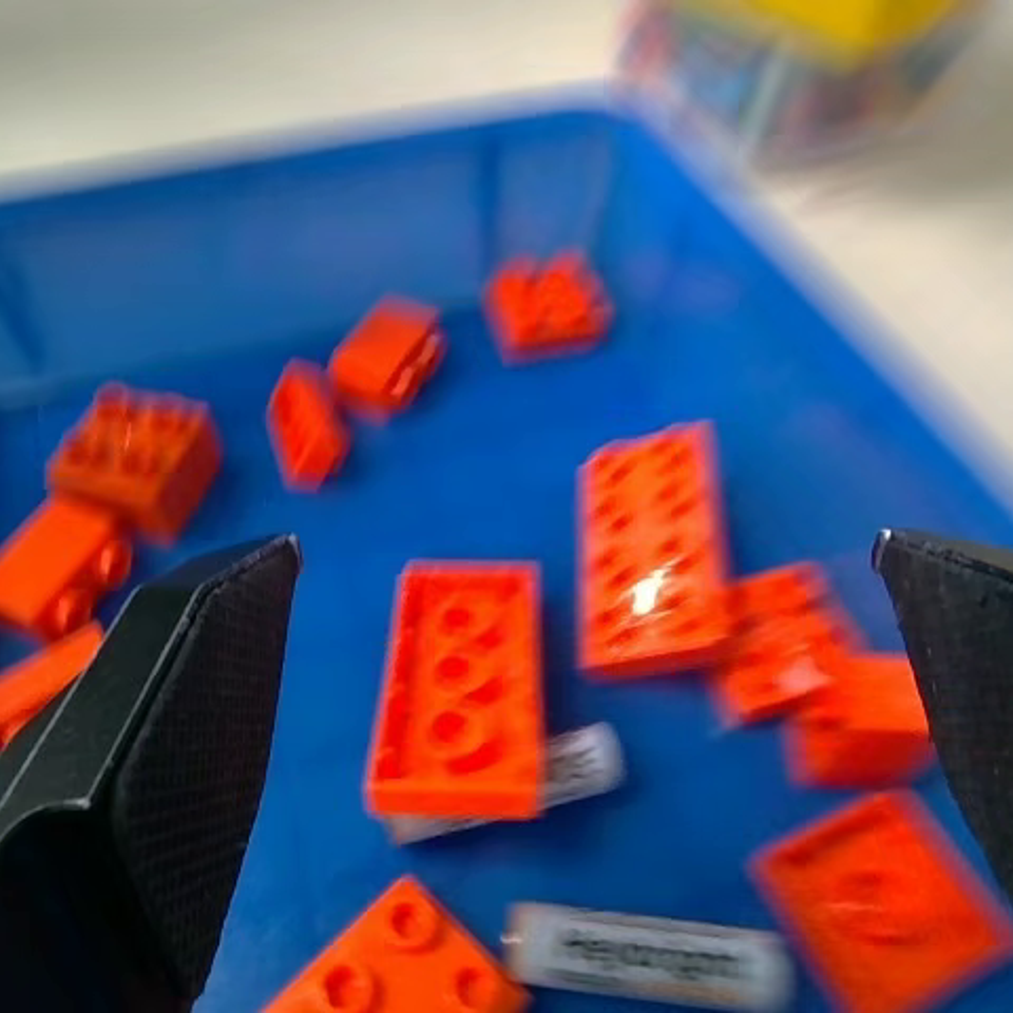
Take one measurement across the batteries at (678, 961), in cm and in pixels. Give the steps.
Actual size: about 5.3 cm
Edges: (503, 939), (793, 977)
Size in the image = sqrt((793 - 503)^2 + (977 - 939)^2) = 292 px
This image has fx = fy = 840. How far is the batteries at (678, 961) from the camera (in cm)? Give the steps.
Distance = focal length * actual size / size in the image = 840 * 5.3 / 292 = 15.2 cm
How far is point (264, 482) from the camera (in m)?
0.23
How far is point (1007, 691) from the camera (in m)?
0.08
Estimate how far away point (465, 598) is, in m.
0.19
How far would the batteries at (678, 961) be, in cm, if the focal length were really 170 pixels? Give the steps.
Distance = focal length * actual size / size in the image = 170 * 5.3 / 292 = 3.1 cm
